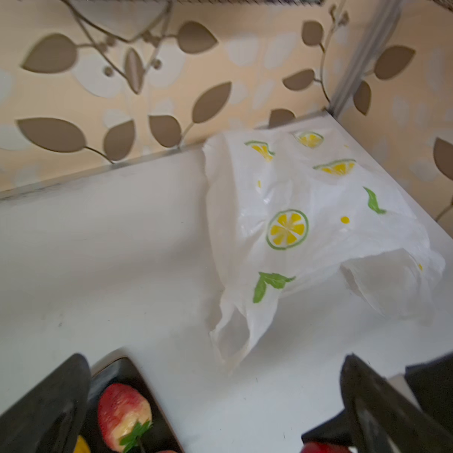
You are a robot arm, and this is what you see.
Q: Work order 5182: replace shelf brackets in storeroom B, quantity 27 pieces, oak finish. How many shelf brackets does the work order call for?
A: 27 pieces
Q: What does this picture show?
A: A white plastic bag printed with lemon slices and green leaves lies on a white surface against leaf-patterned wallpaper, with a dark tray holding a red fruit-like object near the bottom.
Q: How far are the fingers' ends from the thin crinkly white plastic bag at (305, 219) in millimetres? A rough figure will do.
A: 287
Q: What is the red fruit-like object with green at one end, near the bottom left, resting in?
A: A dark tray
